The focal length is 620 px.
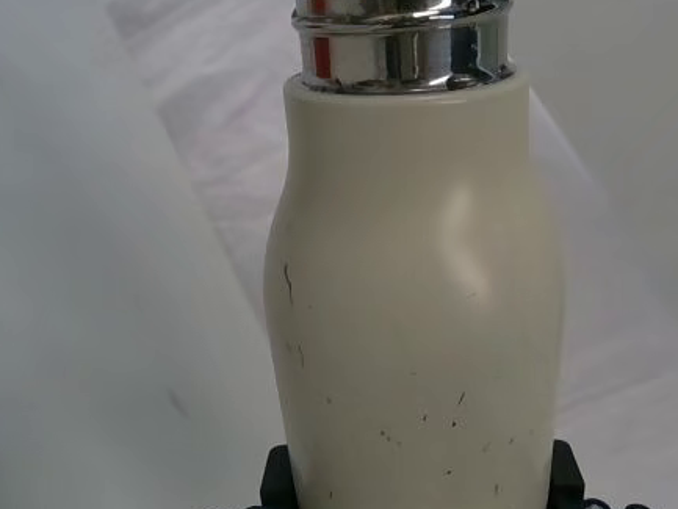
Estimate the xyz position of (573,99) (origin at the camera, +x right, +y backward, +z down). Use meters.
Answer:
(0.286, -0.729, -0.189)

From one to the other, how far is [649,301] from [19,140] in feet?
1.52

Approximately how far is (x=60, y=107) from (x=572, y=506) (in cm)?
41.0

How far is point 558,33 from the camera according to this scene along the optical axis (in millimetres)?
719

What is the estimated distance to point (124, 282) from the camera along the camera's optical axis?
15.05 inches

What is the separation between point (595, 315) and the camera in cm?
49.3

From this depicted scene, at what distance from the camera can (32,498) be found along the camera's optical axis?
0.24 metres

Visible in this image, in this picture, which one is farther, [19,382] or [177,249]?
[177,249]

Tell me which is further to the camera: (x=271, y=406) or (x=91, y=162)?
(x=271, y=406)

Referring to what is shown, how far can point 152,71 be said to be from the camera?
66.7cm

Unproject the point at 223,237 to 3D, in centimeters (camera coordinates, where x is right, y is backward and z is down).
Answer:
(-11.1, -61.5, -1.7)

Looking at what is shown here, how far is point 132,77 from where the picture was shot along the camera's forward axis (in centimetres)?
58.6

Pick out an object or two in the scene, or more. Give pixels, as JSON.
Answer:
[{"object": "thermos", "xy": [415, 350]}]

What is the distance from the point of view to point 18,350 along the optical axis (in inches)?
10.91

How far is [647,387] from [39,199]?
0.45m

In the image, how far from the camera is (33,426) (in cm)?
26.1

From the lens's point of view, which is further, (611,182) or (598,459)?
(611,182)

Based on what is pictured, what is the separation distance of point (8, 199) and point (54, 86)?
14.4cm
